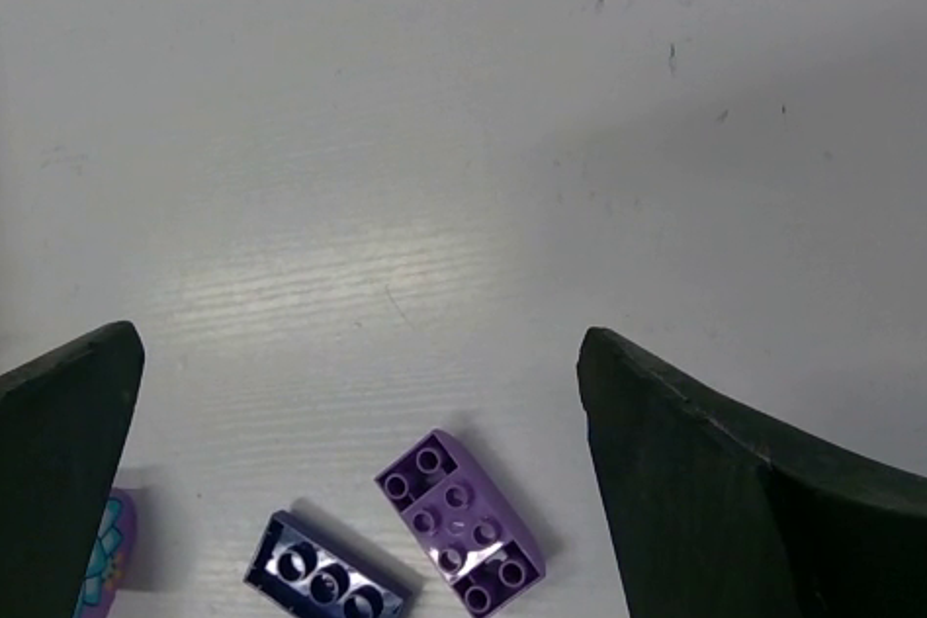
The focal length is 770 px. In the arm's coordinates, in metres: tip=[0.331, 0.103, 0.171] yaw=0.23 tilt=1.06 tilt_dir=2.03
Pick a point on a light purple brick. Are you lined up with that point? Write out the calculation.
Light purple brick: at (460, 525)
Where the gripper would land if lowered straight down: (531, 351)
Gap right in the image ≈ -0.024 m
Gap up in the image ≈ -0.064 m
Image right, in the arm's axes = (cos(yaw), sin(yaw)) = (cos(0.23), sin(0.23)) = (0.974, 0.228)
Image up, in the arm's axes = (-sin(yaw), cos(yaw)) = (-0.228, 0.974)
Move = gap right × image right + gap up × image up = -0.024 × (0.974, 0.228) + (-0.064) × (-0.228, 0.974) = (-0.009, -0.068) m
Target = tip + move = (0.331, 0.103) + (-0.009, -0.068) = (0.322, 0.035) m
Distance to move = √((-0.009)² + (-0.068)²) = 0.069 m
Lined up (within 0.02 m)? 0.069 ≥ 0.02, so no
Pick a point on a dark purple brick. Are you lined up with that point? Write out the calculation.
Dark purple brick: at (329, 587)
Where the gripper would land if lowered straight down: (531, 351)
Gap right in the image ≈ -0.082 m
Gap up in the image ≈ -0.096 m
Image right, in the arm's axes = (cos(yaw), sin(yaw)) = (cos(0.23), sin(0.23)) = (0.974, 0.228)
Image up, in the arm's axes = (-sin(yaw), cos(yaw)) = (-0.228, 0.974)
Move = gap right × image right + gap up × image up = -0.082 × (0.974, 0.228) + (-0.096) × (-0.228, 0.974) = (-0.058, -0.112) m
Target = tip + move = (0.331, 0.103) + (-0.058, -0.112) = (0.273, -0.009) m
Distance to move = √((-0.058)² + (-0.112)²) = 0.126 m
Lined up (within 0.02 m)? 0.126 ≥ 0.02, so no
